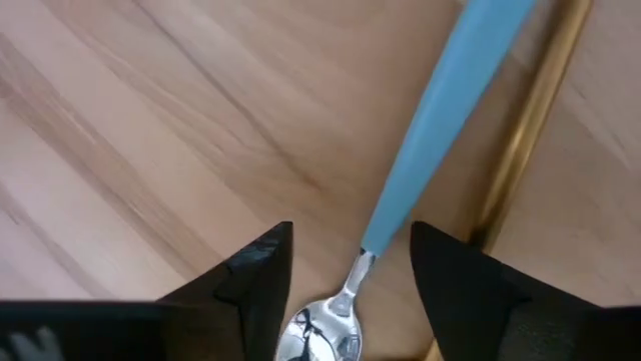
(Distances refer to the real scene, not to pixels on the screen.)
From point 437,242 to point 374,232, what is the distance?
0.020 m

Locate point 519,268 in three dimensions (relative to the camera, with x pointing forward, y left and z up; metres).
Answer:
(0.098, -0.060, -0.025)

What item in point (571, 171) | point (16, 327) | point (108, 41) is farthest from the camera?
point (108, 41)

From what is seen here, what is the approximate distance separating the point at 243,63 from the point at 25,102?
0.096m

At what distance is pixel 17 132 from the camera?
0.131m

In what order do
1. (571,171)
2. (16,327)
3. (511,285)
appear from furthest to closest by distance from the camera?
(571,171) → (511,285) → (16,327)

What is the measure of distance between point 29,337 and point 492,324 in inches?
2.97

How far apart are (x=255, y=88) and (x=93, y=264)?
4.23 inches

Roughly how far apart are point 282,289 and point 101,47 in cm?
10.4

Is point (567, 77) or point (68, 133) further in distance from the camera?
point (68, 133)

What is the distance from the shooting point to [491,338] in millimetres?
67

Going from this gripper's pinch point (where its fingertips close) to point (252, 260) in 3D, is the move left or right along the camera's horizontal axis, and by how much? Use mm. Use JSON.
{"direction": "left", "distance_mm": 27}

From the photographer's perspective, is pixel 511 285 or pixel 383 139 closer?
pixel 511 285

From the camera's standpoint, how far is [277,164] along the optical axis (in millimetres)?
108

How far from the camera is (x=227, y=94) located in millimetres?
106

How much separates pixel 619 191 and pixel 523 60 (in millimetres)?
44

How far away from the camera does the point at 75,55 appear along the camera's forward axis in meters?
0.116

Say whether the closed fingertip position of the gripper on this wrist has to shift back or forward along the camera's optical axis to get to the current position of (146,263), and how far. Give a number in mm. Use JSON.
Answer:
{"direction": "forward", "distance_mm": 22}

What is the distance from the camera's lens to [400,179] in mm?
96

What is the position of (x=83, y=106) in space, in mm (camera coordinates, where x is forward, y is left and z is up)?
(121, 90, 29)

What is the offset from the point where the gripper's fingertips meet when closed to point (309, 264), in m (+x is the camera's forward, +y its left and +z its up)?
(0.005, 0.015, -0.009)

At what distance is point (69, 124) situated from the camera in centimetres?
12.4

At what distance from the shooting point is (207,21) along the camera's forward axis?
102mm

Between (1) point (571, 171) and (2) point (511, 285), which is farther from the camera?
(1) point (571, 171)

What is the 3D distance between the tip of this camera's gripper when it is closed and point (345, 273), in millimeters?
12

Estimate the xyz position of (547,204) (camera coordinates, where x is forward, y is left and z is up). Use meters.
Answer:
(0.092, -0.064, -0.006)

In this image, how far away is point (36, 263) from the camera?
148 millimetres
